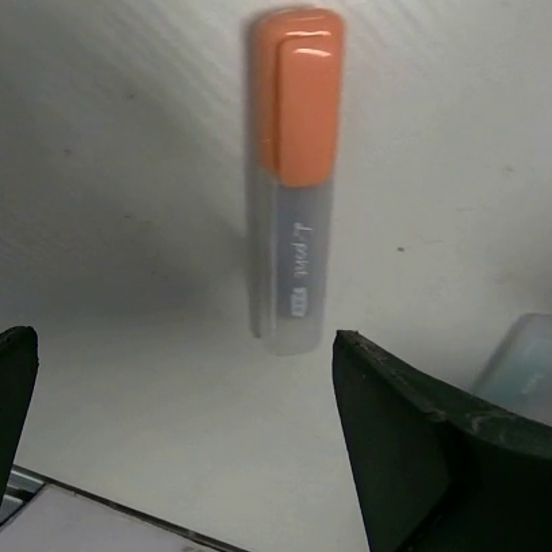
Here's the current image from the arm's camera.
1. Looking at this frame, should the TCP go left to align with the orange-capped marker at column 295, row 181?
No.
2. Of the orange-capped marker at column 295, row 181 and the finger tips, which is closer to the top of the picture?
The orange-capped marker at column 295, row 181.
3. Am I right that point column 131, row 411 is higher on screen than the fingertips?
No.
